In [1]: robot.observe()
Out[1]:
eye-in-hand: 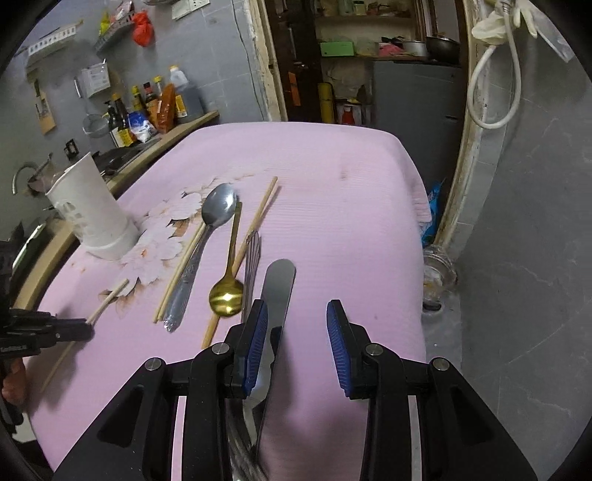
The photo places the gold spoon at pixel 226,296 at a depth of 15 cm.
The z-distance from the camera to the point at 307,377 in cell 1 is 12 cm.
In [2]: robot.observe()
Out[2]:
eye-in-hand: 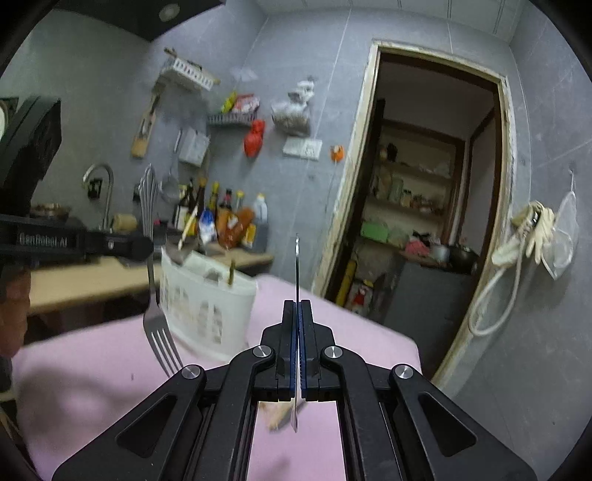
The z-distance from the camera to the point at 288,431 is 20 cm.
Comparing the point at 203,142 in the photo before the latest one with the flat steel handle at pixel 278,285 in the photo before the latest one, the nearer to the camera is the flat steel handle at pixel 278,285 in the photo before the latest one.
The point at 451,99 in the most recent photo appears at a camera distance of 127 cm.
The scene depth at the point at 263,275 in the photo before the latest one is 17 cm.
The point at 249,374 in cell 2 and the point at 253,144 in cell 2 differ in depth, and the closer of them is the point at 249,374 in cell 2.
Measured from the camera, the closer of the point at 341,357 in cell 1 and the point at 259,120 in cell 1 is the point at 341,357 in cell 1.
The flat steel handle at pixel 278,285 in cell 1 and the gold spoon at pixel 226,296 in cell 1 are 4 cm apart.
